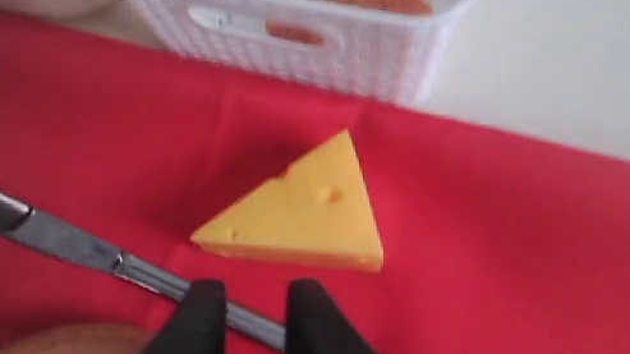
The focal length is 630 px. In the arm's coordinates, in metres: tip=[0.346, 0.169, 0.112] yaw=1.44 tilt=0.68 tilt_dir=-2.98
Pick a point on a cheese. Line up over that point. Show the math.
Cheese: pixel (300, 215)
Where the gripper would land: (324, 335)
Gap right in the image ≈ -0.005 m
Gap up in the image ≈ 0.042 m
Image right, in the arm's axes = (cos(yaw), sin(yaw)) = (cos(1.44), sin(1.44)) = (0.130, 0.991)
Image up, in the arm's axes = (-sin(yaw), cos(yaw)) = (-0.991, 0.130)
Move = gap right × image right + gap up × image up = -0.005 × (0.130, 0.991) + 0.042 × (-0.991, 0.130) = (-0.042, 0.001) m
Target = tip + move = (0.346, 0.169) + (-0.042, 0.001) = (0.304, 0.170) m
Length of the move = √((-0.042)² + 0.001²) = 0.042 m
Lined up already (within 0.02 m)? 0.042 ≥ 0.02, so no
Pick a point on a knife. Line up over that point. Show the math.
Knife: pixel (78, 242)
Where the gripper would land: (324, 335)
Gap right in the image ≈ -0.106 m
Gap up in the image ≈ 0.038 m
Image right, in the arm's axes = (cos(yaw), sin(yaw)) = (cos(1.44), sin(1.44)) = (0.130, 0.991)
Image up, in the arm's axes = (-sin(yaw), cos(yaw)) = (-0.991, 0.130)
Move = gap right × image right + gap up × image up = -0.106 × (0.130, 0.991) + 0.038 × (-0.991, 0.130) = (-0.051, -0.100) m
Target = tip + move = (0.346, 0.169) + (-0.051, -0.100) = (0.295, 0.069) m
Length of the move = √((-0.051)² + (-0.100)²) = 0.112 m
Lined up already (within 0.02 m)? 0.112 ≥ 0.02, so no
